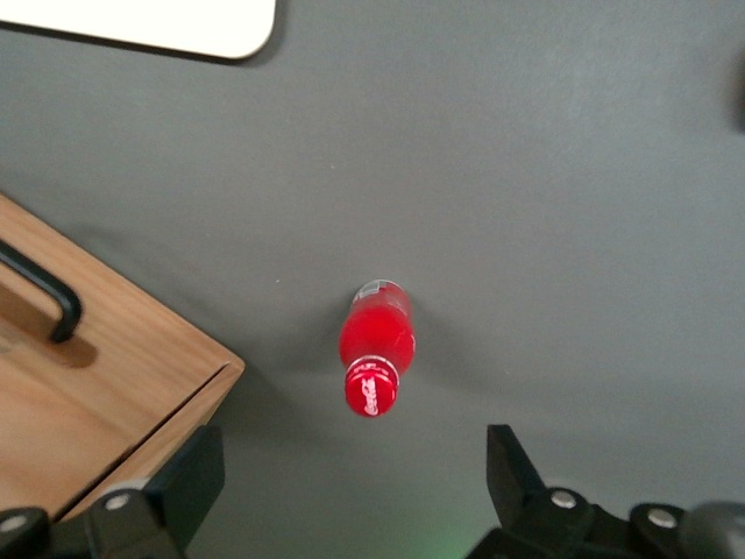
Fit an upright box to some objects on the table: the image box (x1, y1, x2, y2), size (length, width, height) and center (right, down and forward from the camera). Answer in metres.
red bottle: [339, 281, 416, 417]; [0.047, 0.036, 0.191]; [0.004, 0.032, 0.318] m

